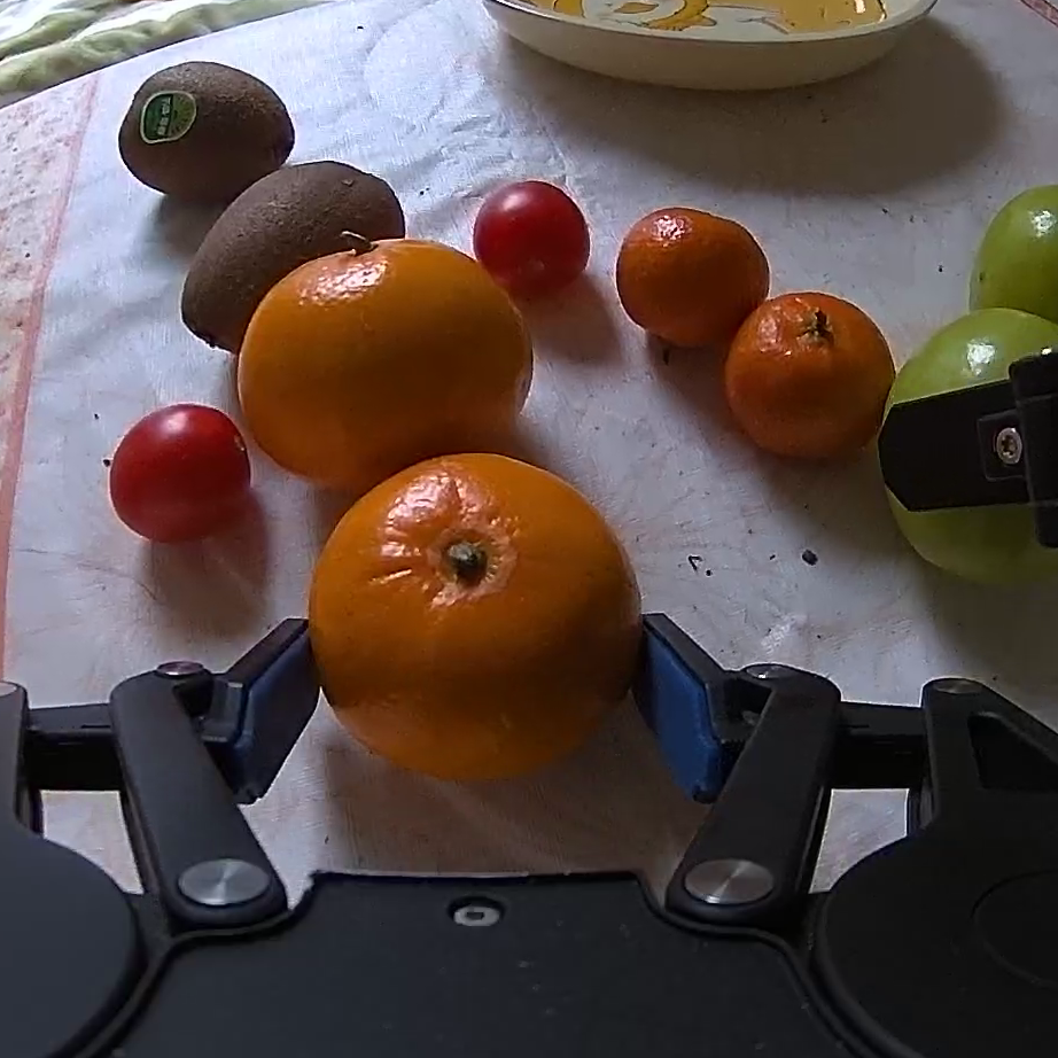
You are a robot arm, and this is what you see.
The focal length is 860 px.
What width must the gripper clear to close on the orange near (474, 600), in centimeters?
5.3 centimeters
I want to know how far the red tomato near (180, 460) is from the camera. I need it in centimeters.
18.0 centimeters
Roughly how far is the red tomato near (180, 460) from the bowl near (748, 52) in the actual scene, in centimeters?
20.6 centimeters
